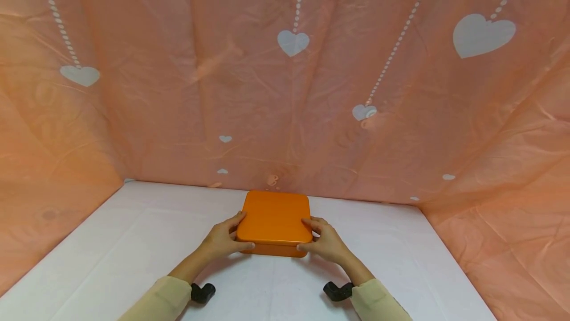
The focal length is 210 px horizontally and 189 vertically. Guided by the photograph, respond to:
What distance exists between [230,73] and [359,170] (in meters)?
0.457

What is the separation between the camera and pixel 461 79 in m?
0.414

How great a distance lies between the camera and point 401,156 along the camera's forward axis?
57.8 cm

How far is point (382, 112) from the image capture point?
1.657 feet

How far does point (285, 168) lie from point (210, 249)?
310mm

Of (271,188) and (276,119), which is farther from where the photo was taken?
(271,188)

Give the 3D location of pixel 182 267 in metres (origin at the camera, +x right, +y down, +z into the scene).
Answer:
(-0.197, 0.223, 0.393)

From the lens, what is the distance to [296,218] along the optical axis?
54.9 cm

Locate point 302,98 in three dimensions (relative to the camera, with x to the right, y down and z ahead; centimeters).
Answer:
(3.4, -15.4, 47.5)

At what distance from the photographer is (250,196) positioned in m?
0.617

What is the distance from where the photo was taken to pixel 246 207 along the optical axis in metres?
0.572

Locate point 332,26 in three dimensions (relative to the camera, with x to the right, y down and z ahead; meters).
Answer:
(0.080, -0.271, 0.386)

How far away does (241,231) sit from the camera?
505 millimetres

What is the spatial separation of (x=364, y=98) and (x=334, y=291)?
464 millimetres

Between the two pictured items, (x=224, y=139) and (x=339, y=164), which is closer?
(x=224, y=139)

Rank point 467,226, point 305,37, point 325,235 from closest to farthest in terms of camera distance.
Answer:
point 305,37 < point 325,235 < point 467,226

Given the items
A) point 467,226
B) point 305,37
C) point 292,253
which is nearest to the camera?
point 305,37

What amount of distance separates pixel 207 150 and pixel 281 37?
1.199 feet

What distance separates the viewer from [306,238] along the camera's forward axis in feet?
1.678

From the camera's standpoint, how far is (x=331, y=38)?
1.302 feet

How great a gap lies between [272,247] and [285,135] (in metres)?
0.309

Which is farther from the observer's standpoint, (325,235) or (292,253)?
(292,253)

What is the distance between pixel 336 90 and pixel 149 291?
21.60 inches
